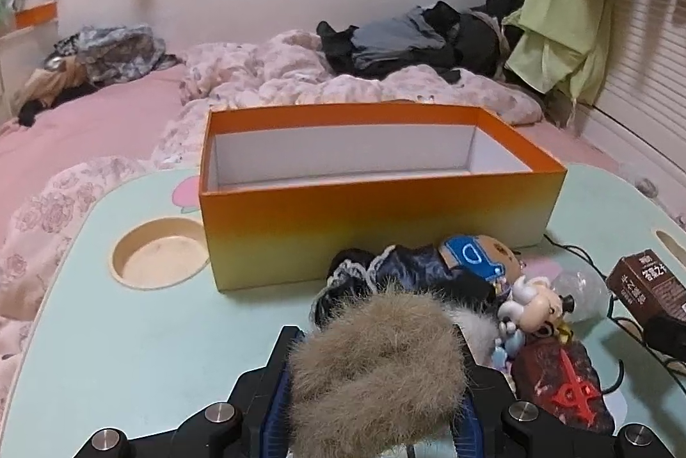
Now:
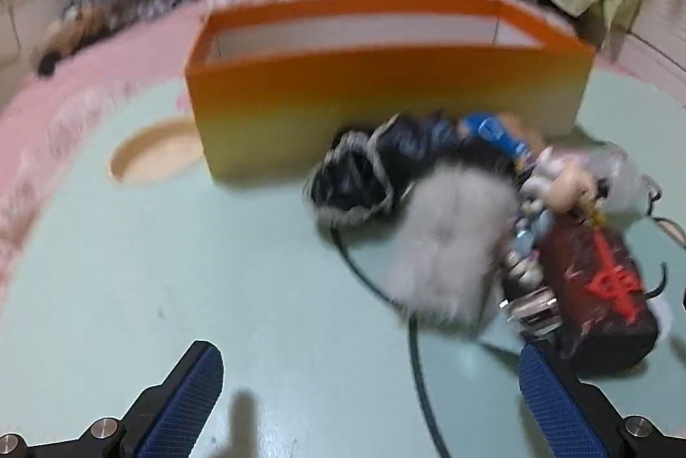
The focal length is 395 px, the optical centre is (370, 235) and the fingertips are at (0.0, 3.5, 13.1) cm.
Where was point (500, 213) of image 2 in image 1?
[483, 343]
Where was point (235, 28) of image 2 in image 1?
[233, 132]
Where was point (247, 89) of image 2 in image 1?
[256, 214]
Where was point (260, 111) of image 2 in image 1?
[267, 233]
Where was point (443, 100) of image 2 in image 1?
[430, 221]
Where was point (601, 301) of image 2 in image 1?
[565, 409]
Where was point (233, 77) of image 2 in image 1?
[244, 202]
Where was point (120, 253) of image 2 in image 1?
[133, 354]
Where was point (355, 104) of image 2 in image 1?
[352, 229]
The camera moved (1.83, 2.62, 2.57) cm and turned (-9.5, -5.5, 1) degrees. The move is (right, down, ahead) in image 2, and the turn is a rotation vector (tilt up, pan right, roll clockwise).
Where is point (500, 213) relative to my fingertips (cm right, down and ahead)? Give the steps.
In image 1: (483, 343)
Lens distortion: too large to triangulate
Depth ≈ 13.4 cm
Right of the camera ≈ 4.6 cm
Down from the camera ≈ -0.8 cm
From the fingertips = (right, down, depth) - fingertips = (4.6, -0.8, 13.4) - (0.0, 3.5, 13.1) = (4.6, -4.3, 0.3) cm
Would closing now pinch that exact spot? no
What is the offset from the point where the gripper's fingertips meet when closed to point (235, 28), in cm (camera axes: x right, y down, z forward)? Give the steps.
In image 1: (233, 132)
Lens distortion: too large to triangulate
Depth ≈ 24.9 cm
Right of the camera ≈ -9.9 cm
Down from the camera ≈ -15.1 cm
From the fingertips = (right, down, depth) - fingertips = (-9.9, -15.1, 24.9) - (0.0, 3.5, 13.1) = (-9.9, -18.6, 11.8) cm
Would closing now pinch that exact spot? no
